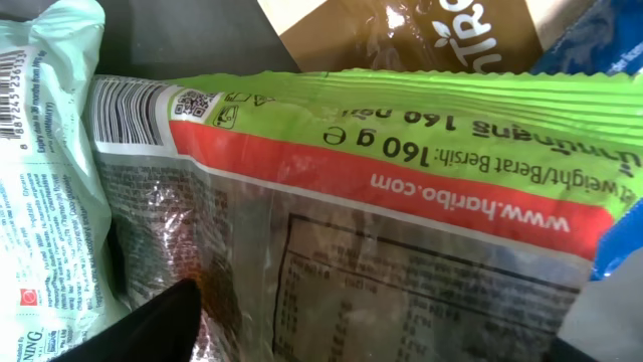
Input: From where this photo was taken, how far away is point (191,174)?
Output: 8.3 cm
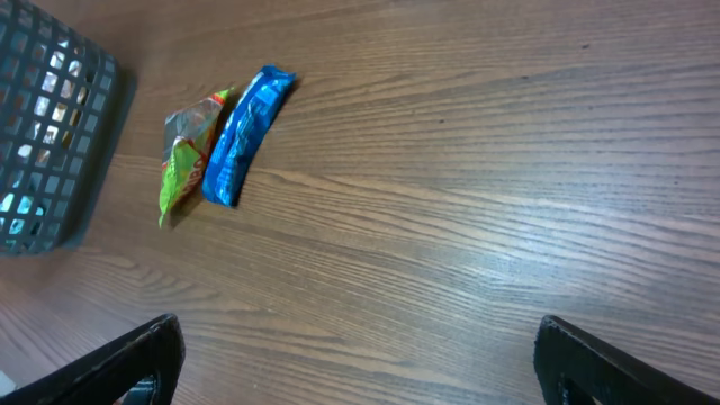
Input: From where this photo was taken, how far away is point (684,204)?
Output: 26.4 cm
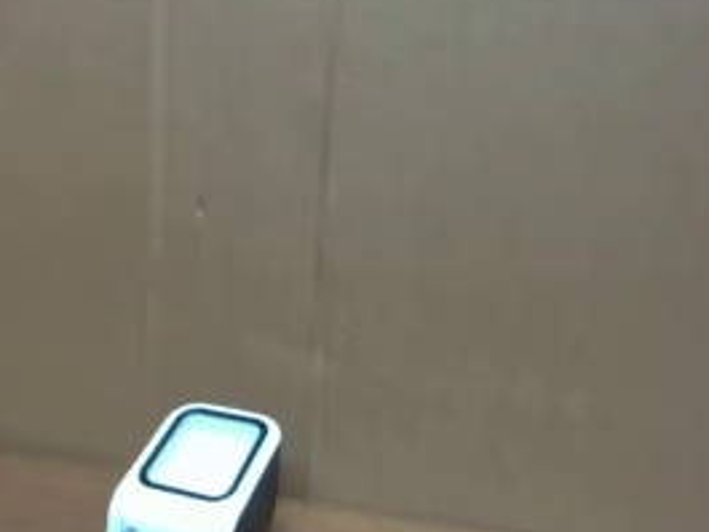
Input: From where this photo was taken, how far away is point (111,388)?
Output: 73.1 cm
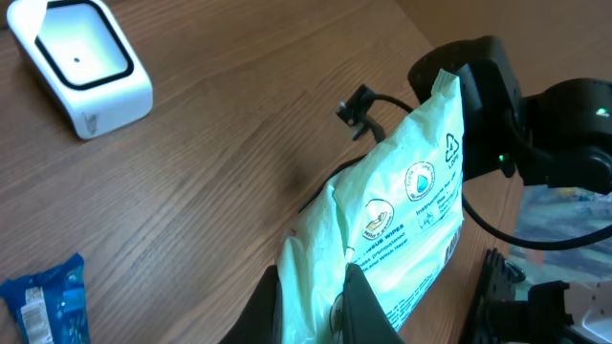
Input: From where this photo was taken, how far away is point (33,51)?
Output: 28.7 cm
